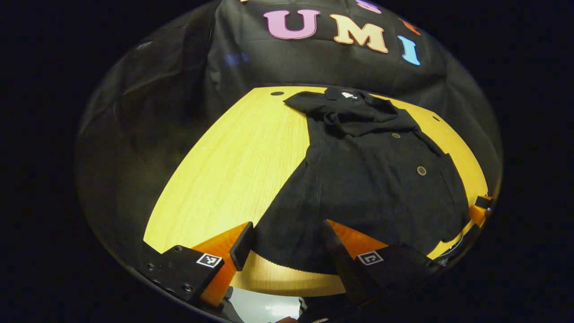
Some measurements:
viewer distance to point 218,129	29.4 cm.
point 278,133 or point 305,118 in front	Point 278,133.
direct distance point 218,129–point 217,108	57.5 cm.
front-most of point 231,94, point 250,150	Point 250,150.
